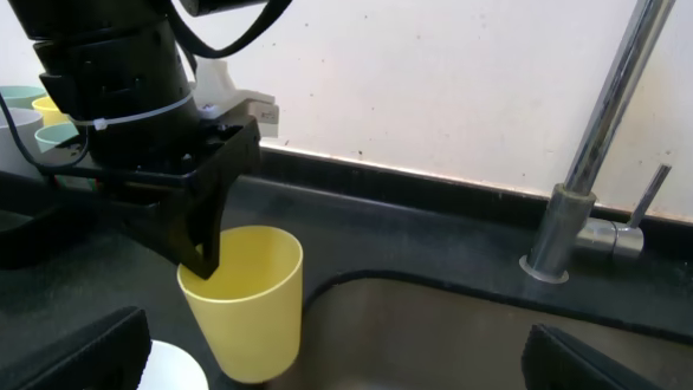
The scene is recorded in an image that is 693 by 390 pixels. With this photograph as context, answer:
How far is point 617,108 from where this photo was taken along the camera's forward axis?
0.337 meters

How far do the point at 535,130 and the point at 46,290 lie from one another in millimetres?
515

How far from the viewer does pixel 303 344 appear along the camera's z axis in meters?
0.308

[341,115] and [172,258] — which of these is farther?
[341,115]

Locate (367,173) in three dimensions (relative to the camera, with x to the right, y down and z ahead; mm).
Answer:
(26, -28, 502)

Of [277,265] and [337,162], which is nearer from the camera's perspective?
[277,265]

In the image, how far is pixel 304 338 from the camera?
312 millimetres

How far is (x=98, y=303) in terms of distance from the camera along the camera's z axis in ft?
0.986

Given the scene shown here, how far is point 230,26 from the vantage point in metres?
0.477

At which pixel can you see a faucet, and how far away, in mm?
(606, 137), 345 mm

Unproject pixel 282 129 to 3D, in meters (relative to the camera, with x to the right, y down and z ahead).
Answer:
(-0.087, -0.088, 0.519)

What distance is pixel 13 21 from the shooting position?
537 millimetres

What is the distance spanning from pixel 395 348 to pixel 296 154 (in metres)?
0.289

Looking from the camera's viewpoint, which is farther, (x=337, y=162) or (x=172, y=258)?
(x=337, y=162)

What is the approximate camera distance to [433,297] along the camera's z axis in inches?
14.50

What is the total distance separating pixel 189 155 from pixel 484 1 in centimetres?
37.4

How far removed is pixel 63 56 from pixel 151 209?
0.071 meters

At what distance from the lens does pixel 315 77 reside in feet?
1.586

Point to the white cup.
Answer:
(179, 379)
